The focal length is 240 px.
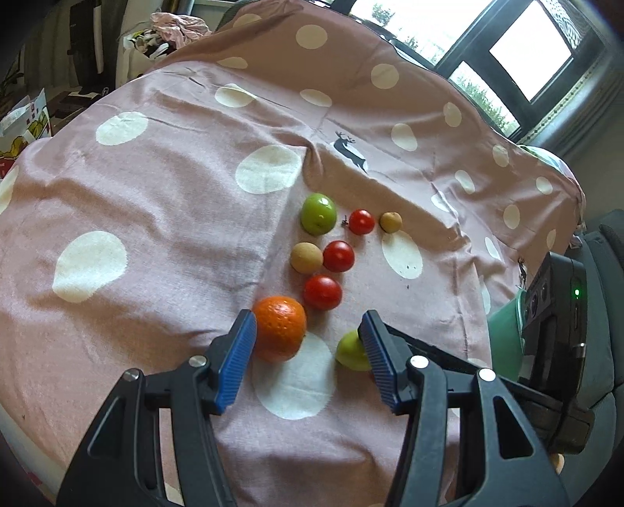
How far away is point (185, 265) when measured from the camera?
15.3 cm

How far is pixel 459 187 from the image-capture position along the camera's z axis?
457mm

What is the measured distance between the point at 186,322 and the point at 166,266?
57 mm

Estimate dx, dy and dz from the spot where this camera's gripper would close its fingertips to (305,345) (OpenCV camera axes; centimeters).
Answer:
(-0.5, 3.3, 4.1)

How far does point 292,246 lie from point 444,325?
0.20m

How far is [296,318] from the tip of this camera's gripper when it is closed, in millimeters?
14

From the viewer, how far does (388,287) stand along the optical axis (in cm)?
24.0

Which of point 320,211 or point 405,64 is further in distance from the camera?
point 405,64

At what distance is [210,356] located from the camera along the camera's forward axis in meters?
0.08

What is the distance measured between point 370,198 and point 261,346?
215mm

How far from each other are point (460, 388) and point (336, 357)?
0.376 feet

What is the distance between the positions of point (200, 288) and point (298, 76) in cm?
47.8

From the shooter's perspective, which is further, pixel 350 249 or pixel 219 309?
pixel 350 249

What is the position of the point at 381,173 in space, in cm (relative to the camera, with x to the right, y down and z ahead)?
(10.8, -12.8, 34.9)

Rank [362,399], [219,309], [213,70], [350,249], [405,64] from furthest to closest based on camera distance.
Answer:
[405,64] > [213,70] > [350,249] > [362,399] > [219,309]

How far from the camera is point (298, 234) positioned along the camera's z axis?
221mm

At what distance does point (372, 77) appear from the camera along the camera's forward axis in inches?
16.29

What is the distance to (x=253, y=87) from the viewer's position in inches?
13.13

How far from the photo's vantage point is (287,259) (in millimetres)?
202

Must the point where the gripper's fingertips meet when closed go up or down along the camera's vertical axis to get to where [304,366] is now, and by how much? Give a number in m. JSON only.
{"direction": "down", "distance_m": 0.046}

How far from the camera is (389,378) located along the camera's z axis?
7.3 centimetres

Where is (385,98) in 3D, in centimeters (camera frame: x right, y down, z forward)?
(16.3, -34.9, 43.2)

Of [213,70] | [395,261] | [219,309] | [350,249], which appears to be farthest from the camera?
[213,70]

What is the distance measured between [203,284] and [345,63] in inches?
20.78

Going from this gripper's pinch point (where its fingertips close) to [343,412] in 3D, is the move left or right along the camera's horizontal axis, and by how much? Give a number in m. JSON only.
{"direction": "right", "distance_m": 0.023}

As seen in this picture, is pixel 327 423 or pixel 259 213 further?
pixel 259 213

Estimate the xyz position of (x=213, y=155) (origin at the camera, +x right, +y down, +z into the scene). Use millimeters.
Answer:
(-103, -103, 219)
